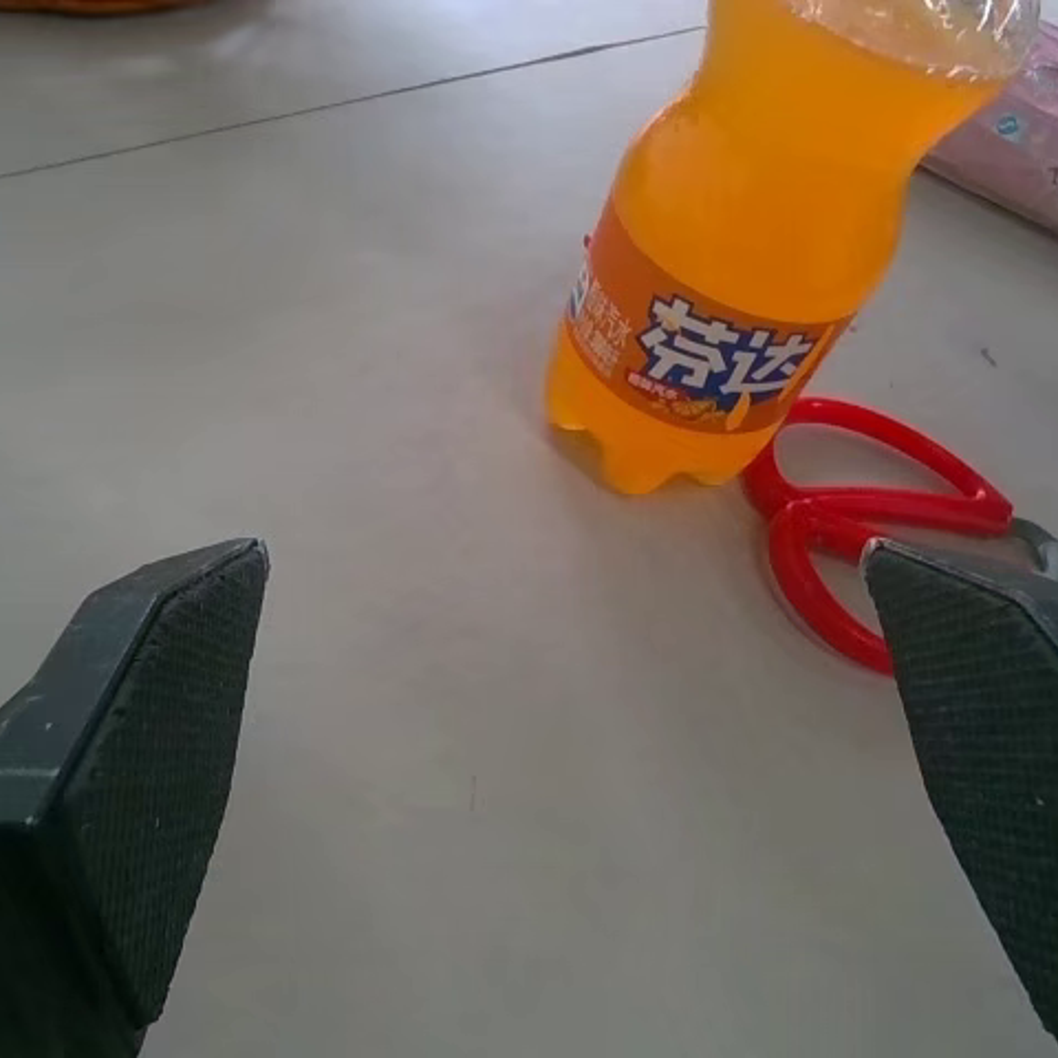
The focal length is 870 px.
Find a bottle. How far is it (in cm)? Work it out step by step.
Position in the image: (750, 243)
Edge pixels: (646, 126), (878, 279)
Size in pixels = √((878 − 646)² + (279 − 126)²) = 278 px
Real size ≈ 5.5 cm
Depth = focal length × real size ÷ size in pixels = 870 × 5.5 ÷ 278 = 17.2 cm
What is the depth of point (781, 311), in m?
0.169
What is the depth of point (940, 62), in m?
0.135
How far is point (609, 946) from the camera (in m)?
0.140
